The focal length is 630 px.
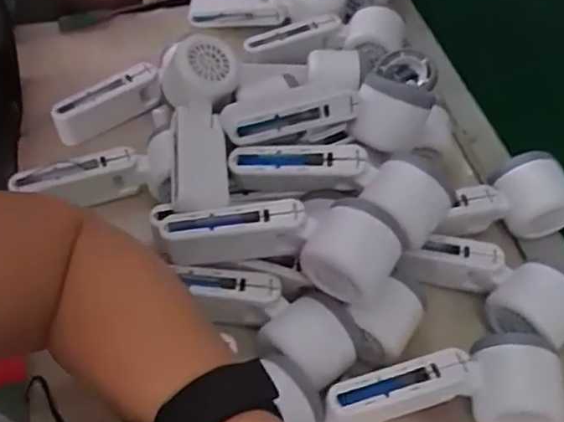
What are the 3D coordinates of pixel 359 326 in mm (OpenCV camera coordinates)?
(53, 79, 444)

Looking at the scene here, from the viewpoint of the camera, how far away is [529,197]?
510 mm

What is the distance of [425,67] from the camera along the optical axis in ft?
1.869

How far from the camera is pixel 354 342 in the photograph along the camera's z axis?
446 millimetres

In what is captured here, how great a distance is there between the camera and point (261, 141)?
1.542 ft

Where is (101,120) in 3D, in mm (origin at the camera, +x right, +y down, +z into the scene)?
(-154, -78, 531)

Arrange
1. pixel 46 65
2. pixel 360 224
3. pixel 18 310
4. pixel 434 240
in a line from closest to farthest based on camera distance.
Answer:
pixel 18 310 → pixel 360 224 → pixel 434 240 → pixel 46 65

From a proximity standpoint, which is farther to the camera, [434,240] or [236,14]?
[236,14]

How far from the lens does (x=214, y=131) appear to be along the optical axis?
0.487m

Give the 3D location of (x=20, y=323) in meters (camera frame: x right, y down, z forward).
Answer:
(-0.130, 0.056, 0.308)

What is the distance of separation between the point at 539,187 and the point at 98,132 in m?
0.368

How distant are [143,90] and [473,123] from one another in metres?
0.338

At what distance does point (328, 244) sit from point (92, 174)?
201 millimetres

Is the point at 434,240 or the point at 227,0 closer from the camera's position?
the point at 434,240

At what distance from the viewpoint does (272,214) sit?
437mm

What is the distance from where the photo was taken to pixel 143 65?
55.3 cm

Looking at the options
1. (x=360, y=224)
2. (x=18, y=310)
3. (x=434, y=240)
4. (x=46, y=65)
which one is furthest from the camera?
(x=46, y=65)

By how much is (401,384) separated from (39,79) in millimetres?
411

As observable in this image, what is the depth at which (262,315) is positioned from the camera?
450 mm

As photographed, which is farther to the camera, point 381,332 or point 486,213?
point 486,213

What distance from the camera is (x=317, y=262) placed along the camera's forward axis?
0.418 metres

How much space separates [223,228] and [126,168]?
4.49 inches

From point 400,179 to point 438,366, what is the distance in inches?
5.23
